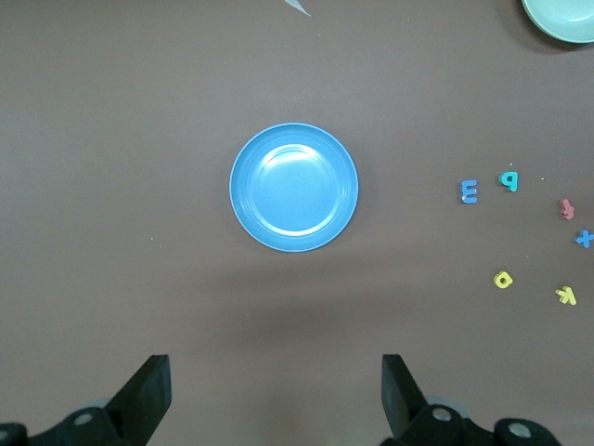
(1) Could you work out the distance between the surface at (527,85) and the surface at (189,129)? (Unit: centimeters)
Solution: 53.4 centimeters
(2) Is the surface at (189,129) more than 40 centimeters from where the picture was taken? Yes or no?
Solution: yes
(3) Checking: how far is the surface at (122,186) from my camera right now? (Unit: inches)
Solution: 22.7 inches
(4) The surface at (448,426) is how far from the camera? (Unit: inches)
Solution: 3.9 inches
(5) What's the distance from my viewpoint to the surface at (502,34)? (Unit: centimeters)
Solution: 54.8 centimeters
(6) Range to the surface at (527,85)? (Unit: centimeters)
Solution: 55.7 centimeters
